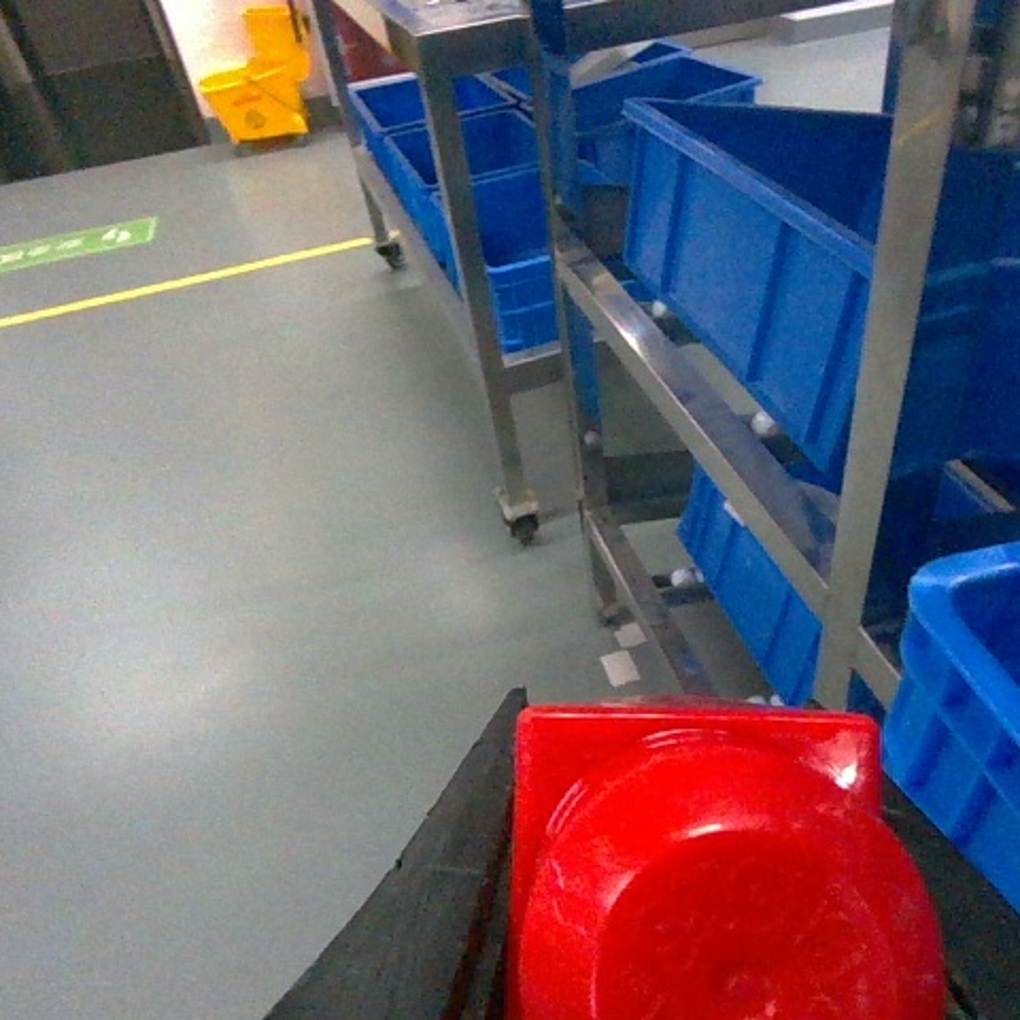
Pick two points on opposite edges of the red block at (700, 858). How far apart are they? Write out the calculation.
Actual size ≈ 3.3 cm
Edges: (513, 858), (910, 858)
Apparent size = 910 - 513 = 397 px
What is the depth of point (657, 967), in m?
0.061
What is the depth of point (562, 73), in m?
0.898
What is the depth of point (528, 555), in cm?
163.9
